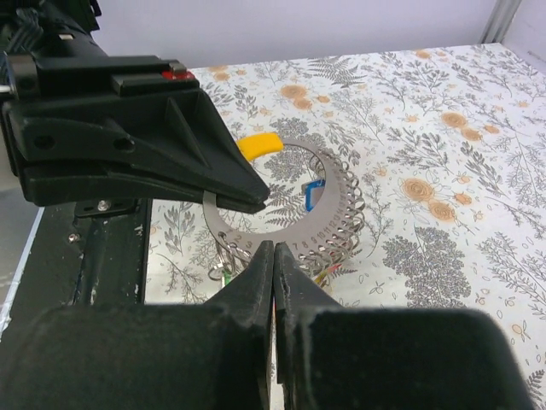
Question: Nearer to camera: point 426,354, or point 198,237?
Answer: point 426,354

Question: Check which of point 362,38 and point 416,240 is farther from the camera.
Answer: point 362,38

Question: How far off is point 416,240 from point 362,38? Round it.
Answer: 0.51 metres

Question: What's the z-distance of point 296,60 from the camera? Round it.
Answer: 0.65 metres

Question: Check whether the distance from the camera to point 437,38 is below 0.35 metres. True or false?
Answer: false

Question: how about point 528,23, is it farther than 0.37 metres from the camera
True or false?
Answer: true

